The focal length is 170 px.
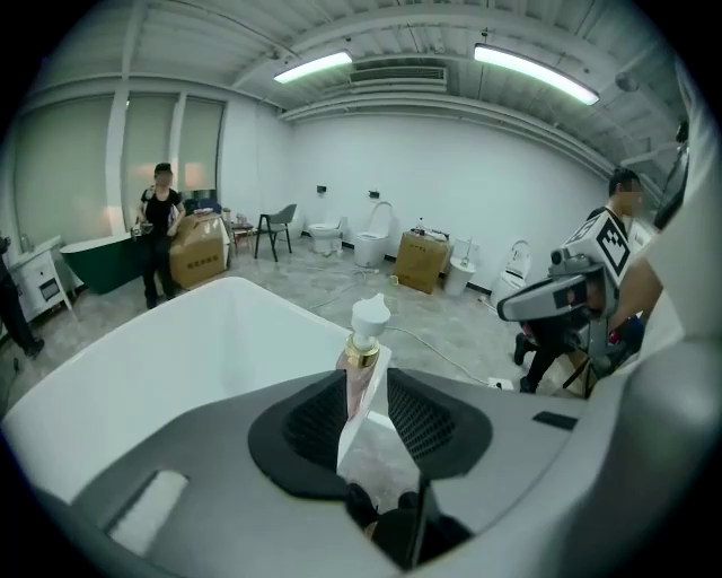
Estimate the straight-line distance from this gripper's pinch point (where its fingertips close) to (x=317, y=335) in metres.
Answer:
0.409

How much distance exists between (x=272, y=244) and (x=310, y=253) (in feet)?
2.271

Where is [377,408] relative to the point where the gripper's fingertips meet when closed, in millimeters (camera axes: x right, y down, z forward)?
(69, 594, 692)

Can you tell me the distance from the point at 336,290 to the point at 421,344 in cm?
99.7

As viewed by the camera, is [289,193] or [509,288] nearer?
[509,288]

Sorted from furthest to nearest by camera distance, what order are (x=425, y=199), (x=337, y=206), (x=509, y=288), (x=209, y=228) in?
(x=337, y=206), (x=425, y=199), (x=509, y=288), (x=209, y=228)

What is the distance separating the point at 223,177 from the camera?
7.129ft

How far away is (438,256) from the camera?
1.904m

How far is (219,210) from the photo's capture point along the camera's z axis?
2.128 m

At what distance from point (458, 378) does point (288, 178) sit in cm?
446.5

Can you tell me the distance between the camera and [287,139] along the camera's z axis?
9.179 ft

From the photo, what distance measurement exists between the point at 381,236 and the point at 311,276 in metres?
1.219

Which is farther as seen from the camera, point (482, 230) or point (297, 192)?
point (297, 192)

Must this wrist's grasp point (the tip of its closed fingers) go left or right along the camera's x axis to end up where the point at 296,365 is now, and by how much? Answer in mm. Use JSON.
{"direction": "left", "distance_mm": 227}

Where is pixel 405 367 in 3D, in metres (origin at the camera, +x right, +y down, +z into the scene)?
(0.287, 0.541, 1.073)

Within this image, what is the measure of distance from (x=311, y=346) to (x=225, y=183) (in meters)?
3.499

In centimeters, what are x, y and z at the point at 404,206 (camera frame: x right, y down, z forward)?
(66.2, -130.3, 254.4)

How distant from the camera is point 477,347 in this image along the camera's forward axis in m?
1.323

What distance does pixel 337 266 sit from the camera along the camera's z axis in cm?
235.2

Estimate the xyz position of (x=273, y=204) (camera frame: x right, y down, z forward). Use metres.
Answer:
(-1.944, -1.796, 3.260)

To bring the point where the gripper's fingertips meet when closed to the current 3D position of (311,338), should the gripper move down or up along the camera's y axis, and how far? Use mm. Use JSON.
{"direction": "down", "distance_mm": 98}

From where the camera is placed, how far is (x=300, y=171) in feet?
10.052

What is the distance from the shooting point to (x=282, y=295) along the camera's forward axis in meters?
1.552

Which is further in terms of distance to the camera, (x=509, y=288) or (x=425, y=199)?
(x=425, y=199)

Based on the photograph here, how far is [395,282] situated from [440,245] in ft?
2.314

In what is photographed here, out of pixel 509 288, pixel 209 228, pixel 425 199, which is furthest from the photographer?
pixel 425 199

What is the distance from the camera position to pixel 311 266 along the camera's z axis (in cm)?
221.1
